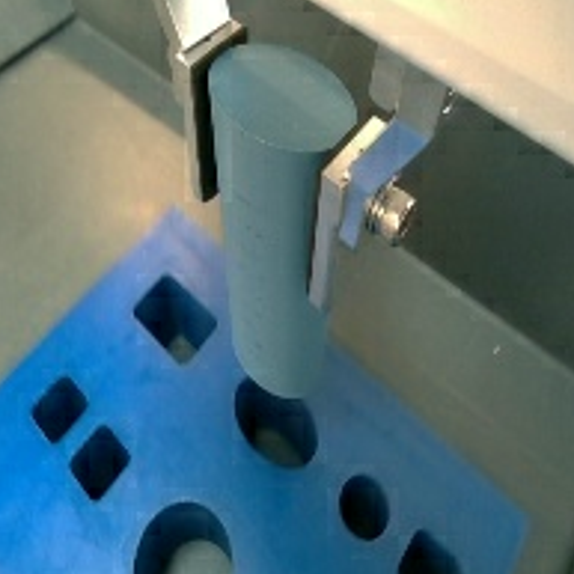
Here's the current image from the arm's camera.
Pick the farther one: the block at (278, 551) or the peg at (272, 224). The block, by depth.
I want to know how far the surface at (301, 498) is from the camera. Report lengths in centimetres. Around 20.8 cm.
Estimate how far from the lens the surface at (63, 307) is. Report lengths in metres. It's about 0.311 m away.
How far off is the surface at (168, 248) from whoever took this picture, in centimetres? The depth is 27.2 cm.
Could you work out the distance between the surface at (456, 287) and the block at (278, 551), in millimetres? They're about 198 mm apart.
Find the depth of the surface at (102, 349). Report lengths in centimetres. Its depth is about 23.9 cm.
